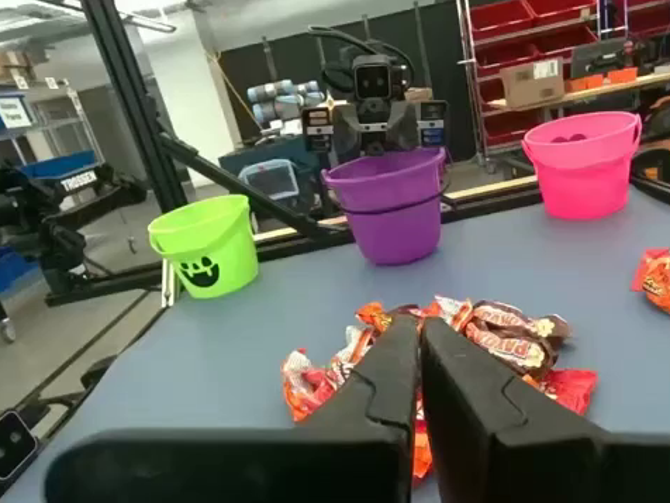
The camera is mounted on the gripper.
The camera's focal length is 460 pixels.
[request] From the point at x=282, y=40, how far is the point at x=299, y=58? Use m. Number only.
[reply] 0.24
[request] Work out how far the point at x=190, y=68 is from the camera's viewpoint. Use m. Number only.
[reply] 4.92
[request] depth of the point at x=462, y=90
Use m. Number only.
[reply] 4.44
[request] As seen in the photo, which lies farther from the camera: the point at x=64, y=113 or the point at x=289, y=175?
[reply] point at x=64, y=113
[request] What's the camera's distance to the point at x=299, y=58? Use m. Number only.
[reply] 4.60
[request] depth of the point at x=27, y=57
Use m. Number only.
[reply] 4.67
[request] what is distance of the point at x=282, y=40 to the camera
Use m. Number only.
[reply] 4.58
